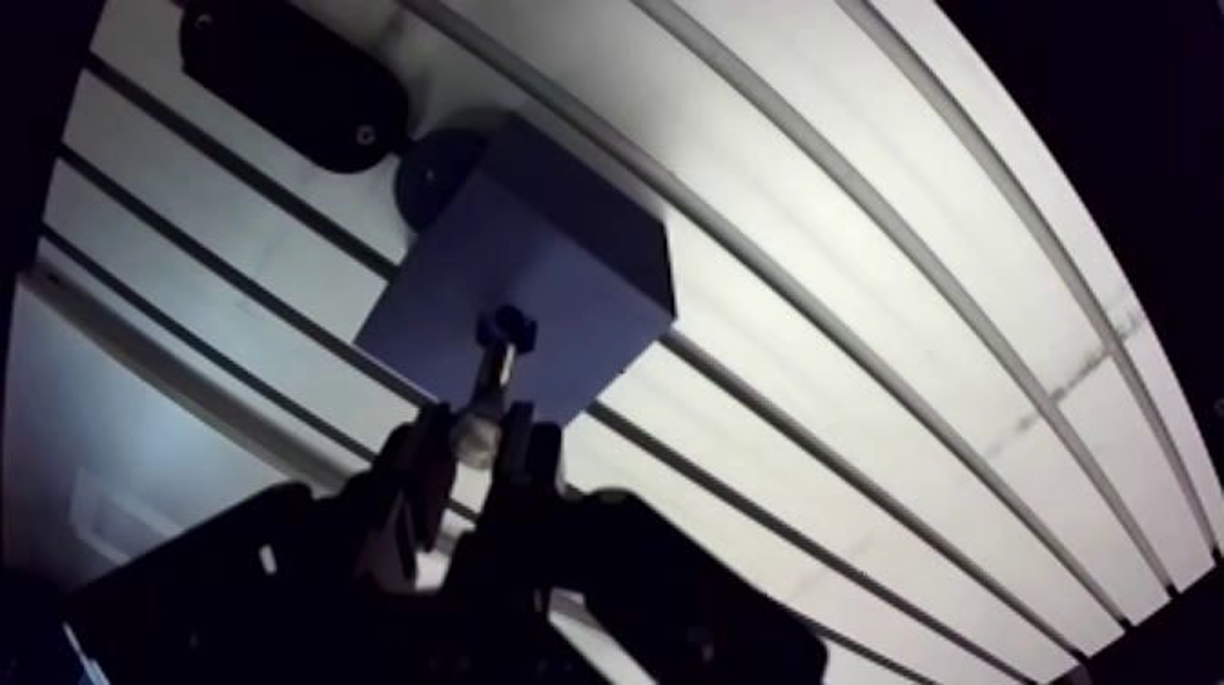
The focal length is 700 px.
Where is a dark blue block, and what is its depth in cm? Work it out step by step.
Location: (541, 243)
Endpoints: (431, 226), (626, 367)
Size in pixels = sqrt((626 - 431)^2 + (367 - 226)^2) = 241 px
Physical size: about 7.3 cm
Depth = focal length * physical size / size in pixels = 700 * 7.3 / 241 = 21.2 cm
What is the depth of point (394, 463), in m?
0.145
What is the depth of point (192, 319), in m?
0.295
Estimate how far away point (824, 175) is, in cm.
25.2
